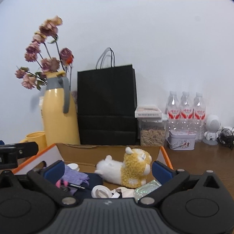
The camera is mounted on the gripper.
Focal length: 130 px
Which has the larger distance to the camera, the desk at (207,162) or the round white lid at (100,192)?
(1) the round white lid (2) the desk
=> 2
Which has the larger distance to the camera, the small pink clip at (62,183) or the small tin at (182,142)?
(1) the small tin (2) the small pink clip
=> 1
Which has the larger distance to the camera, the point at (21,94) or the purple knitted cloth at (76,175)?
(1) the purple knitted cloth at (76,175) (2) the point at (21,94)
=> 2
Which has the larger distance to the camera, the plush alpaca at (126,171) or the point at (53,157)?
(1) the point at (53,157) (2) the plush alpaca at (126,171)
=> 1
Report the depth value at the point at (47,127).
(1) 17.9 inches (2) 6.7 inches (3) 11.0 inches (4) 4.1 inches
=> 1
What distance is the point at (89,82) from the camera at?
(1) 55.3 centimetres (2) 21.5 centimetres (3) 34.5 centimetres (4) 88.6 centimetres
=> 1
